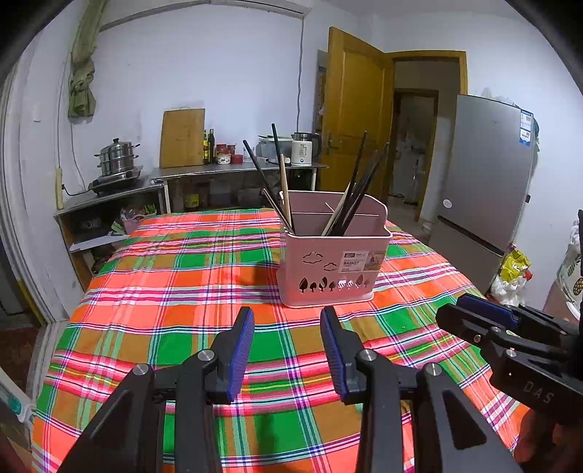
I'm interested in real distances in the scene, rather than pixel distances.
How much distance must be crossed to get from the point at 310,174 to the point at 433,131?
7.243 feet

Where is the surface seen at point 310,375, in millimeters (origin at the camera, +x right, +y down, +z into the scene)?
(23, 131, 217)

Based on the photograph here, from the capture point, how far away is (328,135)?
1.527m

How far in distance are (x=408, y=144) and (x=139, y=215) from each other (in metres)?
4.029

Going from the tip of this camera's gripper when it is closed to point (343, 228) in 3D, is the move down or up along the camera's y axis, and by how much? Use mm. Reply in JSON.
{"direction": "up", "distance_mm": 68}

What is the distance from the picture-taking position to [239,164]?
1.437 meters

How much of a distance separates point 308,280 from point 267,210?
1.336 ft

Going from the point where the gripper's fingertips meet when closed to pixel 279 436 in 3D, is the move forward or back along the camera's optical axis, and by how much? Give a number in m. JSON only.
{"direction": "forward", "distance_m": 0.023}

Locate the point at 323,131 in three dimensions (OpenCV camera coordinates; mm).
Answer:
(266, -940, 1519)

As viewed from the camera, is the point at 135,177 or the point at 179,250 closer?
the point at 179,250

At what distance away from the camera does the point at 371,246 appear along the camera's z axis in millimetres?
281

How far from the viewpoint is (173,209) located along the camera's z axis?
4.698 feet

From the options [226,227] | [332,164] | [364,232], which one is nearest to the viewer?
[364,232]

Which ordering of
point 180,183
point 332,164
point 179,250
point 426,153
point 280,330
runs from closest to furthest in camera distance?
point 280,330, point 179,250, point 180,183, point 332,164, point 426,153

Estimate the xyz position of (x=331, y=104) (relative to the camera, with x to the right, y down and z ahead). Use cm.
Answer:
(32.1, -114.4, 141.0)

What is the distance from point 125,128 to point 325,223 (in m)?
1.674

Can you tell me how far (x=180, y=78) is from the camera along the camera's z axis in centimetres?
110.2

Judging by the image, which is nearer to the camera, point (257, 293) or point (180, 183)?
point (257, 293)

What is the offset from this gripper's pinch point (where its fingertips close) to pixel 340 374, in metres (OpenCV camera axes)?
(0.019, 0.010, -0.058)

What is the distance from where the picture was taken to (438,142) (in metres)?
2.219

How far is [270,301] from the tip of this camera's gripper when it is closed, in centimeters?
18.8

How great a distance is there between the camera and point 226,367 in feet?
0.209

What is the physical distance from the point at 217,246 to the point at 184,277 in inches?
4.21

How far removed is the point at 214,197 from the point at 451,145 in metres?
2.851

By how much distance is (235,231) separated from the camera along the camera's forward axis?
490mm

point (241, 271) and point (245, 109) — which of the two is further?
point (245, 109)

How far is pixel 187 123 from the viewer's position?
1277 mm
